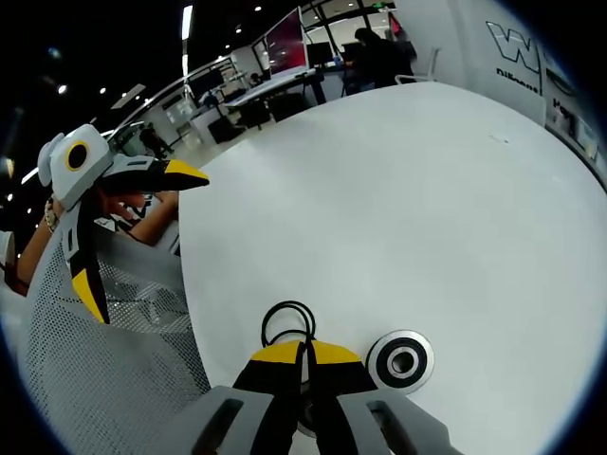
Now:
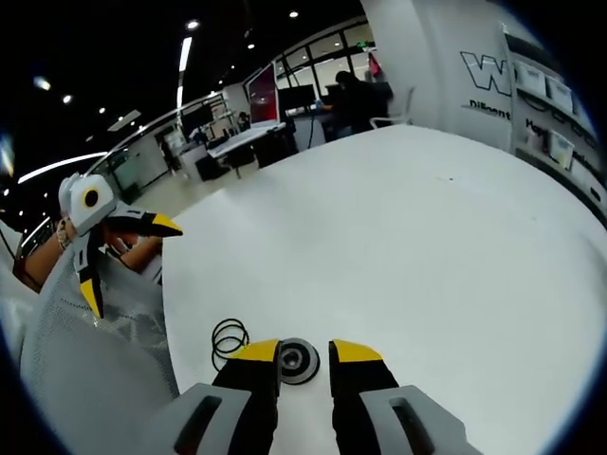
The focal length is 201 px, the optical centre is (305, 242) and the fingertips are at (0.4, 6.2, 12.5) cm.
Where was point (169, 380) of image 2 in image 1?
[194, 369]
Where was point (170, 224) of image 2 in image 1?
[190, 171]
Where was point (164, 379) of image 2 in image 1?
[188, 369]
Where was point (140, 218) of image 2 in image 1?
[147, 169]
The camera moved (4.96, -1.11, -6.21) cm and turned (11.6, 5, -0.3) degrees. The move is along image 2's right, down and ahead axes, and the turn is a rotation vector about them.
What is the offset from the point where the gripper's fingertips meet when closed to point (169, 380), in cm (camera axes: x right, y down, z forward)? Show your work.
In image 1: (194, 369)
Lens distortion: too large to triangulate
Estimated depth ≈ 15.4 cm
Right of the camera ≈ -16.2 cm
Down from the camera ≈ 16.4 cm
Offset = (right, down, depth) − fingertips = (-16.2, 16.4, 15.4) − (0.4, 6.2, 12.5) = (-16.6, 10.2, 2.9) cm
Between the fingers? no
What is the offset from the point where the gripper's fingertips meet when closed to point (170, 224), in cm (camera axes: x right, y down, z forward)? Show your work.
In image 1: (190, 171)
Lens distortion: too large to triangulate
Estimated depth ≈ 21.9 cm
Right of the camera ≈ -17.7 cm
Down from the camera ≈ -2.4 cm
Offset = (right, down, depth) − fingertips = (-17.7, -2.4, 21.9) − (0.4, 6.2, 12.5) = (-18.1, -8.6, 9.4) cm
Between the fingers? no
